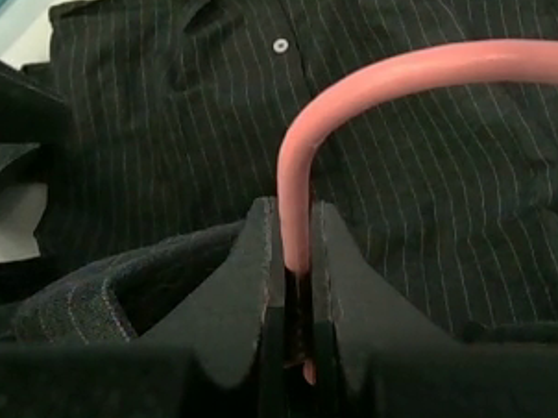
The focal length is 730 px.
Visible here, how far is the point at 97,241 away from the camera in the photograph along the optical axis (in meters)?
0.533

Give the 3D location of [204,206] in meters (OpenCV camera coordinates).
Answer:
(-0.052, -0.003, 0.510)

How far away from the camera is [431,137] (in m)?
0.482

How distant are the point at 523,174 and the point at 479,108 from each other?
56 millimetres

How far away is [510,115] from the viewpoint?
45.6cm

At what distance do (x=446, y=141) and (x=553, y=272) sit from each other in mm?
125

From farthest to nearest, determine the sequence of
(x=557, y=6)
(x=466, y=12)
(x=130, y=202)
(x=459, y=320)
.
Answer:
(x=130, y=202) → (x=466, y=12) → (x=557, y=6) → (x=459, y=320)

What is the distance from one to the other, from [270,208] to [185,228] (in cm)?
37.9

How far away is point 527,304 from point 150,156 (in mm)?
285

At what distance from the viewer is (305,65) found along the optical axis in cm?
51.3

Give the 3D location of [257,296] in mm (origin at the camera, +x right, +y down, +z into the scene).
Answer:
(-3, 11, 97)

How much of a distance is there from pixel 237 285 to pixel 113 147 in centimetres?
46.8

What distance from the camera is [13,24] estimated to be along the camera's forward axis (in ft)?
2.158

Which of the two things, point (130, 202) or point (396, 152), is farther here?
point (130, 202)

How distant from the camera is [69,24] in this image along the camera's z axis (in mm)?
599

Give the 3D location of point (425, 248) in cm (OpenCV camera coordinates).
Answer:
(8.9, 2.4, 44.2)

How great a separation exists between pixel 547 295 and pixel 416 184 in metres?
0.117

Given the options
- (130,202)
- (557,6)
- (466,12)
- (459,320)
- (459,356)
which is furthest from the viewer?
(130,202)

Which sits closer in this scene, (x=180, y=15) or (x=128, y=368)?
(x=128, y=368)

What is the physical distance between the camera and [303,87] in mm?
504

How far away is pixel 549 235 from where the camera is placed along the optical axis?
0.403 m

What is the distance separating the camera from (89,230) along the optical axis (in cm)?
53.9
